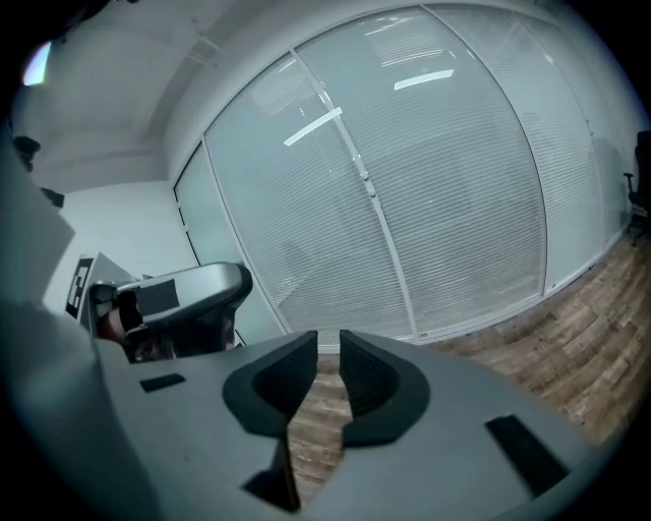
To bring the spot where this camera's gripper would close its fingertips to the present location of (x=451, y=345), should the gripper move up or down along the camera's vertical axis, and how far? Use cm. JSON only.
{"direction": "down", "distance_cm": 64.1}

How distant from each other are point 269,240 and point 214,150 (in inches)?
47.06

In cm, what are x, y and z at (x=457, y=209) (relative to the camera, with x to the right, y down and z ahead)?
(78.5, -29.6, 73.2)

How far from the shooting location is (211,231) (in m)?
1.55

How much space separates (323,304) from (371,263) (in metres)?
0.54

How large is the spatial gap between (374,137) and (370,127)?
2.97 inches

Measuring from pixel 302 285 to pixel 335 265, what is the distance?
0.36m

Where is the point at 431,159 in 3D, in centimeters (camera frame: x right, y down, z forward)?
(62.0, -58.3, 70.4)

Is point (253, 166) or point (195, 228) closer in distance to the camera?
point (253, 166)

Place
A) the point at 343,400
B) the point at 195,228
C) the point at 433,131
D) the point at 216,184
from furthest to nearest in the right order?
1. the point at 195,228
2. the point at 216,184
3. the point at 343,400
4. the point at 433,131

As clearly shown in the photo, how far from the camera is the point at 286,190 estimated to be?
106.5 centimetres

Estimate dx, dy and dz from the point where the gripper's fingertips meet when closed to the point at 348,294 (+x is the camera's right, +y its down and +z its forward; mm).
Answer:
(177, 223, 1041)

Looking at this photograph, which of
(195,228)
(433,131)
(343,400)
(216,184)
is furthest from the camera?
(195,228)

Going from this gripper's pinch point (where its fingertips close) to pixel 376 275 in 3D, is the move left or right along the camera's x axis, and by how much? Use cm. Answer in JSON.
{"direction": "right", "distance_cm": 35.5}

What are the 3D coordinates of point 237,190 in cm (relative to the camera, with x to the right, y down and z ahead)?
(-80.9, -61.9, 122.4)

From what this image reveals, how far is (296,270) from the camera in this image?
1.24 meters

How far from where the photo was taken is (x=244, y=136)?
40.77 inches

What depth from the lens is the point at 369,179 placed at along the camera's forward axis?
860 mm

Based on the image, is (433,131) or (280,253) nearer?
(433,131)

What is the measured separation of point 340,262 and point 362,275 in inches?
7.24

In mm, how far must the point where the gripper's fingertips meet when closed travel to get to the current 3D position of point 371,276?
987

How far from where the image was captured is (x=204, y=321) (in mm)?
98

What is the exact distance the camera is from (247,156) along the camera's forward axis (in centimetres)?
108.2

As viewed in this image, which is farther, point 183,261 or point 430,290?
point 183,261

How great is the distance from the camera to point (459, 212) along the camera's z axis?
732 mm

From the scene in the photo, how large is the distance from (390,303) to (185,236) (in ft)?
8.94

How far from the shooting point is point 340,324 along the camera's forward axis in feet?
4.16
